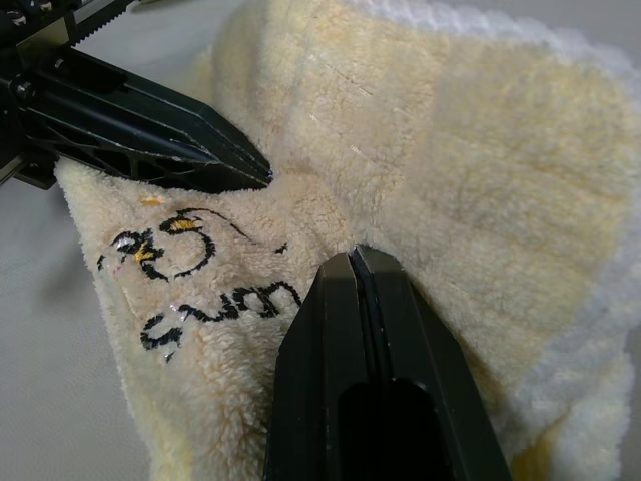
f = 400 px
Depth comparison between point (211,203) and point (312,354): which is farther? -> Point (211,203).
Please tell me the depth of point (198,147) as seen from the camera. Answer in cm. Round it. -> 12 cm.
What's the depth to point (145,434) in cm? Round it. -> 7 cm.
